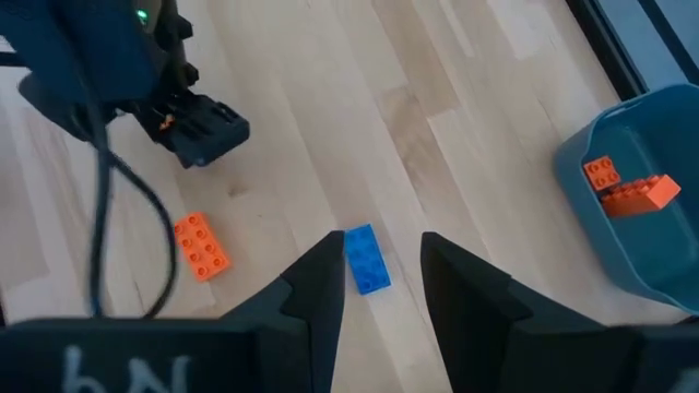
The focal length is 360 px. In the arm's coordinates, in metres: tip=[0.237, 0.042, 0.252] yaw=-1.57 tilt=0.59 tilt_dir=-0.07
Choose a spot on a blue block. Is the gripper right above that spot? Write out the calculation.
Blue block: pixel (363, 252)
Spot straight below the gripper: (344, 272)
Gap right in the picture ≈ 0.018 m
Gap up in the picture ≈ 0.020 m
Picture right, in the arm's axes = (cos(yaw), sin(yaw)) = (cos(-1.57), sin(-1.57)) = (0.001, -1.000)
Picture up, in the arm's axes = (-sin(yaw), cos(yaw)) = (1.000, 0.001)
Move = gap right × picture right + gap up × picture up = 0.018 × (0.001, -1.000) + 0.020 × (1.000, 0.001) = (0.020, -0.018) m
Target = tip + move = (0.237, 0.042) + (0.020, -0.018) = (0.257, 0.024) m
Distance to move = √(0.020² + (-0.018)²) = 0.027 m
Lined up (within 0.02 m)? 0.027 ≥ 0.02, so no
